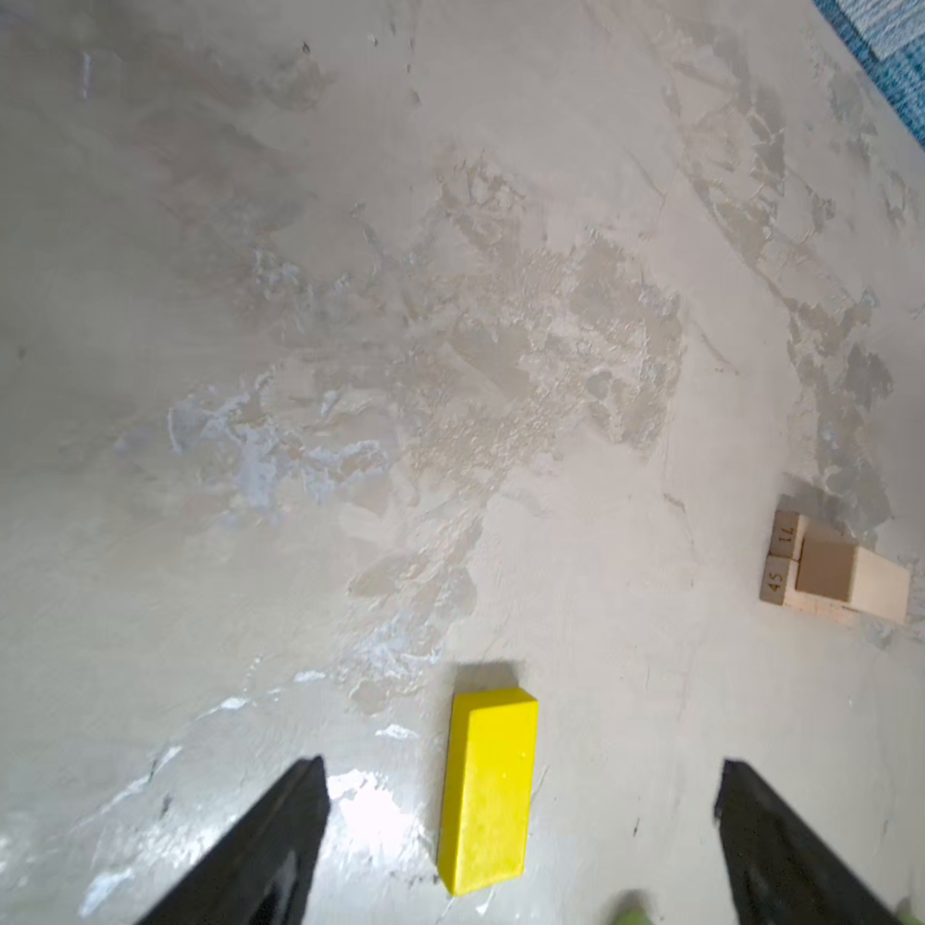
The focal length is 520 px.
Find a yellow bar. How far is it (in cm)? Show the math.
Pixel: (492, 727)
Edge pixels: (445, 788), (530, 796)
Size in pixels = √((530 - 445)² + (796 - 788)²) = 85 px
True size ≈ 3.3 cm
Distance from the camera = focal length × true size / size in pixels = 520 × 3.3 / 85 = 20.2 cm
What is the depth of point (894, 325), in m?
0.378
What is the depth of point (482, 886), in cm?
18.9
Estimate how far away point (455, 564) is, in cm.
20.0
